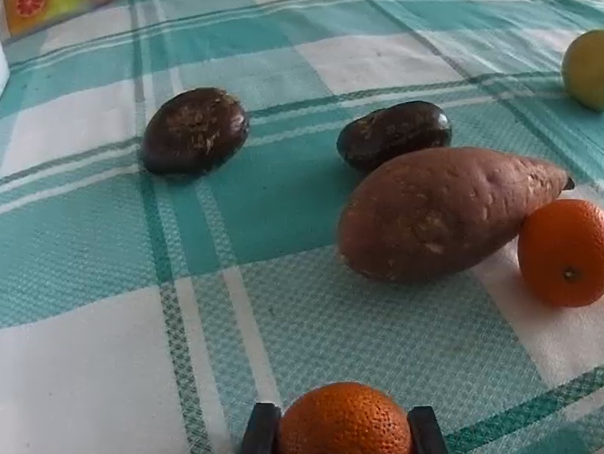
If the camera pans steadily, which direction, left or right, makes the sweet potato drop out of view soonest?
left
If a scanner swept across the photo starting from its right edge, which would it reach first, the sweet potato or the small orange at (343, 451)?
the sweet potato
